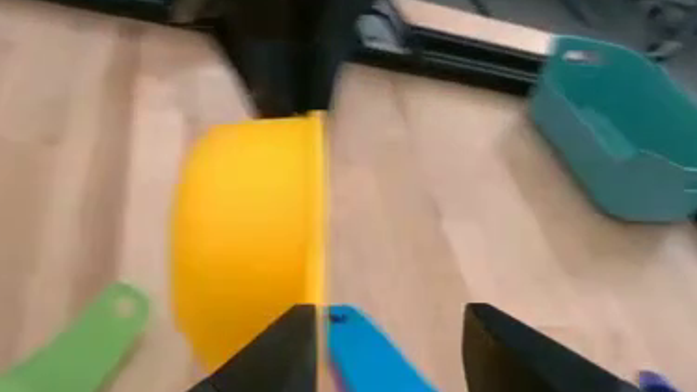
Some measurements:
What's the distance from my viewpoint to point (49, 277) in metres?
Approx. 0.315 metres.

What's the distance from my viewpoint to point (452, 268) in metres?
Approx. 0.427 metres.

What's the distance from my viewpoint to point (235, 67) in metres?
Approx. 0.222 metres.

